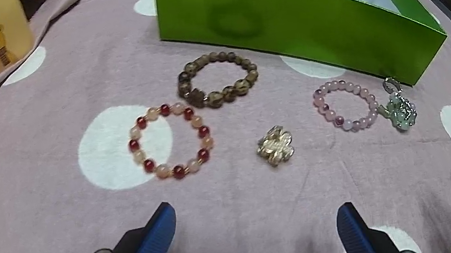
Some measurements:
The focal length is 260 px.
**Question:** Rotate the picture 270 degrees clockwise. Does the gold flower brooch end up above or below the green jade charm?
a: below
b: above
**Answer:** a

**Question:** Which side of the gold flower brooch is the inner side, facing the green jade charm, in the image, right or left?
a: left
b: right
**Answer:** b

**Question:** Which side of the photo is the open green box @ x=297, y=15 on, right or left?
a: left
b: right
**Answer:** b

